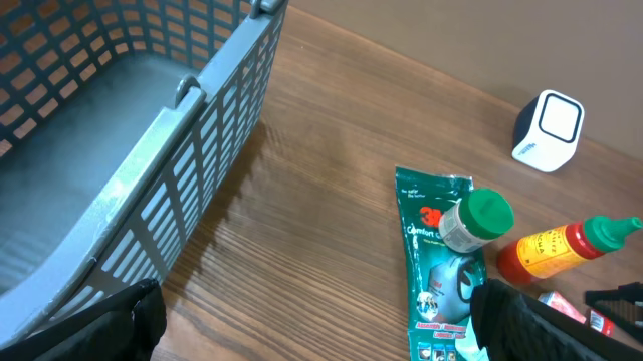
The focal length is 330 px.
Prompt: Report the distance the bottle located at (555, 250) lies ahead of the fingertips along the gripper's heading. Reply in plain English.
Response: Approx. 25.4 cm.

Prompt: Is the bottle located at (555, 250) left or right of the gripper, and by how much? Reply in plain English.
Response: About 29.0 cm to the right, I think.

